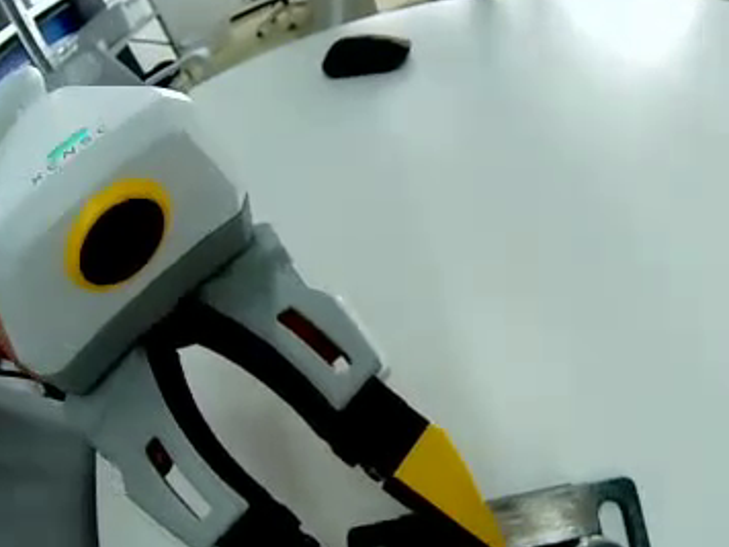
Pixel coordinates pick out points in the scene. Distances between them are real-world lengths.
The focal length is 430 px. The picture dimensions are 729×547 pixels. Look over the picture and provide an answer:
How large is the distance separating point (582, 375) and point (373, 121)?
27.2 cm

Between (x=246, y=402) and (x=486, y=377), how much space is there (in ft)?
0.45

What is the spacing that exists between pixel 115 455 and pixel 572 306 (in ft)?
0.71

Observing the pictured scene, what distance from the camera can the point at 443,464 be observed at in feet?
0.38

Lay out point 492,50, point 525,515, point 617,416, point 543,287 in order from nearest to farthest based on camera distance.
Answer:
point 525,515 < point 617,416 < point 543,287 < point 492,50

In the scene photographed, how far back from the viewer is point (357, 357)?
123mm

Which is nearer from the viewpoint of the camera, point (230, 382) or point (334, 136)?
point (230, 382)

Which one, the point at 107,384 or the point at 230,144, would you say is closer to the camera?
the point at 107,384

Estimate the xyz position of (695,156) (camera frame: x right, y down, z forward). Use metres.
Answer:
(0.241, -0.105, 0.255)

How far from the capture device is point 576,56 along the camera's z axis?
1.217 feet

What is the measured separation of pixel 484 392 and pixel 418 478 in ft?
0.32

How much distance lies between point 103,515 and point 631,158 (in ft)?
1.47

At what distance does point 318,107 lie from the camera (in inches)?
16.08

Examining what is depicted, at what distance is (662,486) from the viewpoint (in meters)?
0.14

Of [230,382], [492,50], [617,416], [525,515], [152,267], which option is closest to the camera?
[152,267]

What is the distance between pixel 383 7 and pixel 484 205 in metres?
2.90

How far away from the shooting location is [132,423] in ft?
0.34

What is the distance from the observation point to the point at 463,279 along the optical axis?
0.794 feet

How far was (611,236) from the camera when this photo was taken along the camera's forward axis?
232 millimetres

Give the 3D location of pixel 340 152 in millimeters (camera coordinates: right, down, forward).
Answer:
(-22, -99, 349)

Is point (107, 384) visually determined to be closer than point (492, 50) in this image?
Yes

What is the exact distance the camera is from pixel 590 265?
0.736ft

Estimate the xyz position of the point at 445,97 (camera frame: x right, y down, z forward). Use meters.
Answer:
(0.064, -0.159, 0.363)
